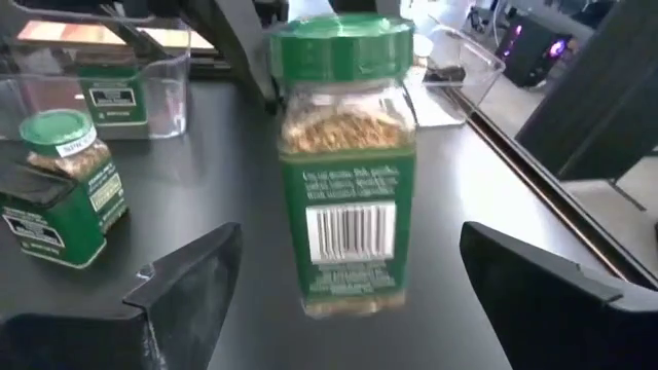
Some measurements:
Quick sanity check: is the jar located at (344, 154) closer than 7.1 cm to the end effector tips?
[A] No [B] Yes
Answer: [B]
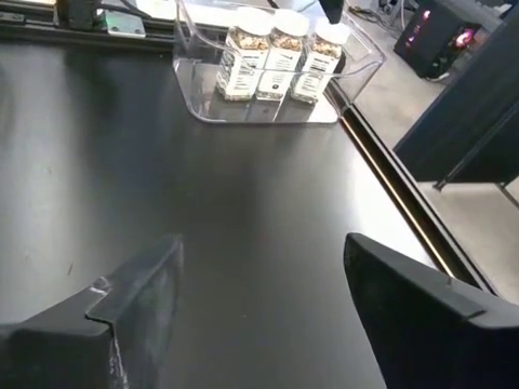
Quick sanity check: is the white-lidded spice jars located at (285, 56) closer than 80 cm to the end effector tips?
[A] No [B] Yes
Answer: [B]
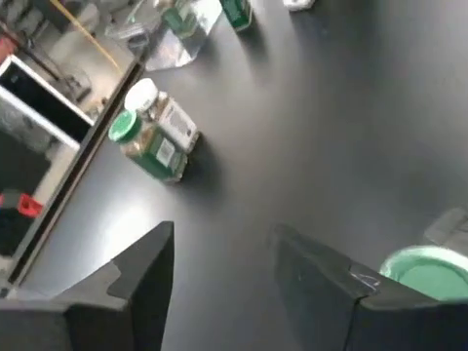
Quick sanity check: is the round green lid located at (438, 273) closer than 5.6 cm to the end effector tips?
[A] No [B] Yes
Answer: [A]
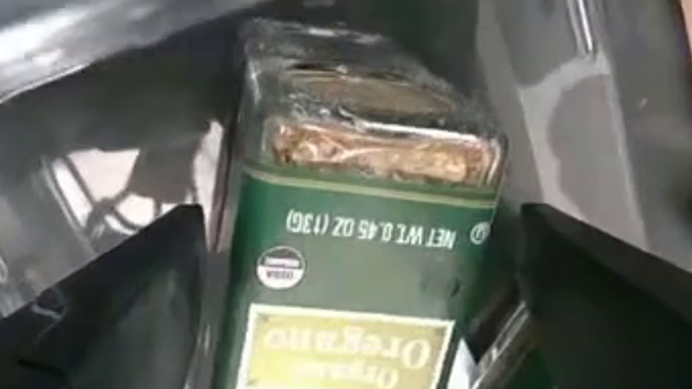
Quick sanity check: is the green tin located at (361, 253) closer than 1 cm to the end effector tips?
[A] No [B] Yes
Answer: [A]
